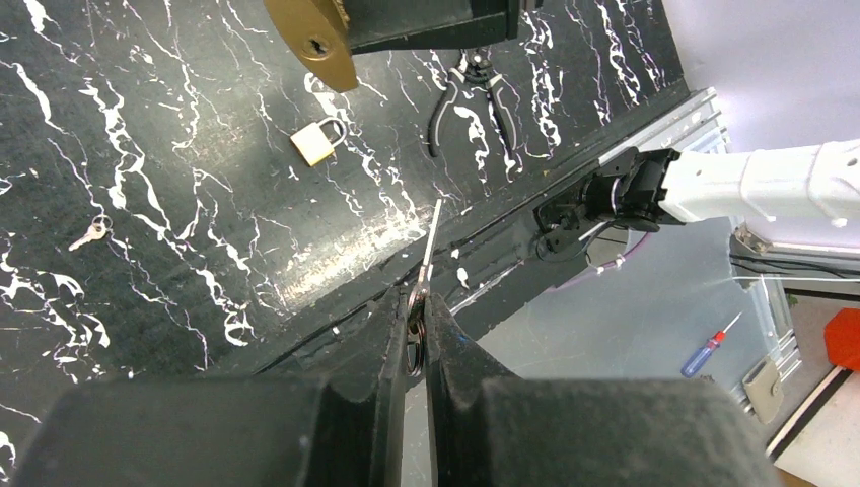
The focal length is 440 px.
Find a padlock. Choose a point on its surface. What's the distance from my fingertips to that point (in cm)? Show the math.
Where the fingertips would meet: pixel (415, 300), depth ≈ 14.9 cm
Padlock: pixel (314, 146), depth ≈ 45.8 cm
Forward = object depth − fingertip depth = 45.8 − 14.9 = 30.9 cm
Right of the fingertips ≈ -11.0 cm
Down from the fingertips ≈ -12.3 cm
Distance = √(forward² + right² + down²) = √(30.9² + (-11.0)² + (-12.3)²) = 35.0 cm
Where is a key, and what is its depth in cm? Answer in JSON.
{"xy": [99, 227], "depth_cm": 39.5}
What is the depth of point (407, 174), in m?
0.509
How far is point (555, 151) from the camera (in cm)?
58.9
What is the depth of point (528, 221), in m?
0.583
